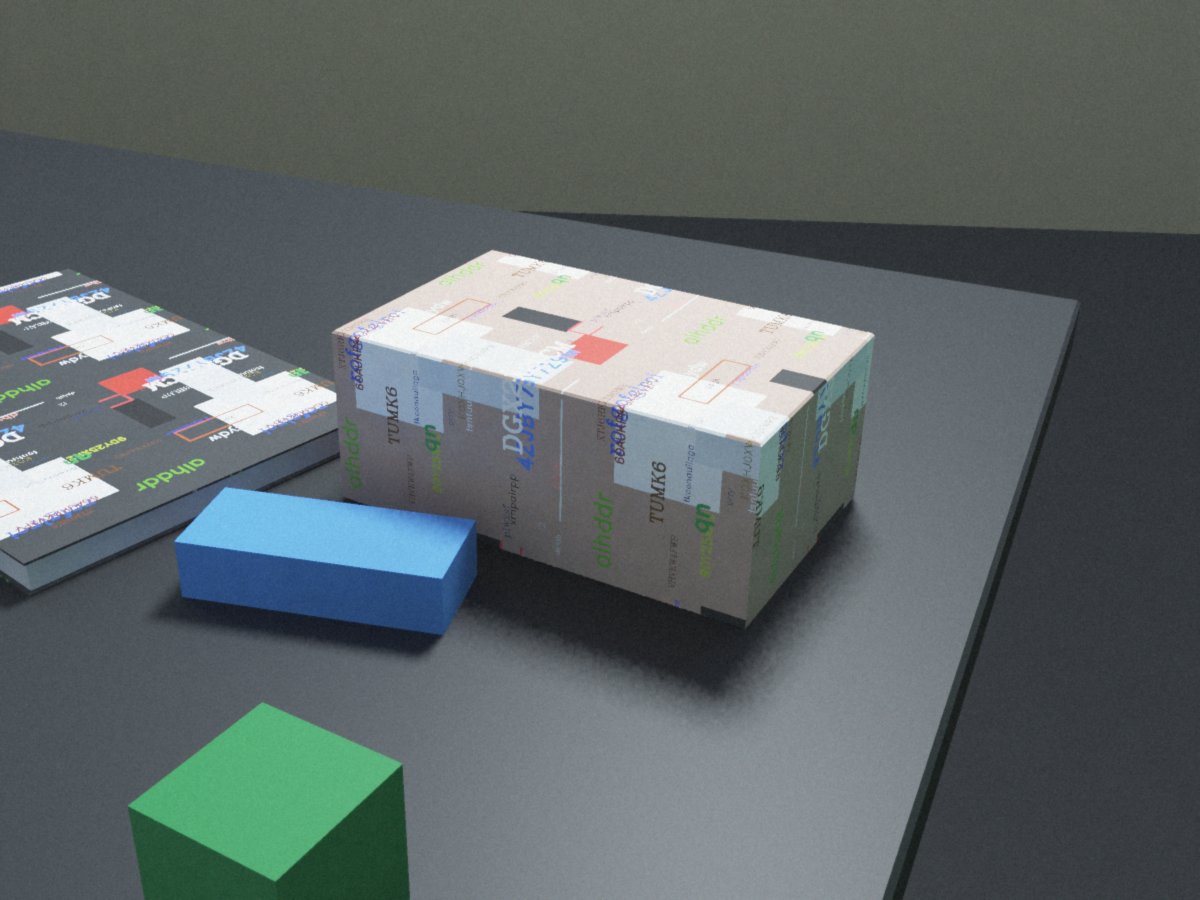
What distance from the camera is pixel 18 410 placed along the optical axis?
1.725ft

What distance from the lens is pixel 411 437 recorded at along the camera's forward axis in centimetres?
46.8

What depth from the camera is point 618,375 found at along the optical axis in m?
0.439

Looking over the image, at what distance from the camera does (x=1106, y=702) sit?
1.730 metres

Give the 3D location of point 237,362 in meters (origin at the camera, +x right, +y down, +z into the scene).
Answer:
(-0.152, -0.037, 0.570)

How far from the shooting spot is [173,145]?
341.4 centimetres

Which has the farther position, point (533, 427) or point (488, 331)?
point (488, 331)

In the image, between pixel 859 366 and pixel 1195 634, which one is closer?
pixel 859 366

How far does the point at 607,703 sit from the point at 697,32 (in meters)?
3.044

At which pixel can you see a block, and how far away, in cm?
[329,559], 42.2 cm

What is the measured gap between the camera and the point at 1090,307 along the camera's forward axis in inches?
116.23

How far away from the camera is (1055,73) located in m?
3.250

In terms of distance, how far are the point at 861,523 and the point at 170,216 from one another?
0.473 m

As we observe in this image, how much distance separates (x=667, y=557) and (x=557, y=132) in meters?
3.043

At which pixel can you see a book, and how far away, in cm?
(133,425), 51.7 cm

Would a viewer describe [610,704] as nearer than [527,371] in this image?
Yes

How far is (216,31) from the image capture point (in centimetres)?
328.0

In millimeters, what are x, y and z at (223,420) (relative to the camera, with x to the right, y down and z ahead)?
(-144, -11, 522)

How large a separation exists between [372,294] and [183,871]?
1.380 feet
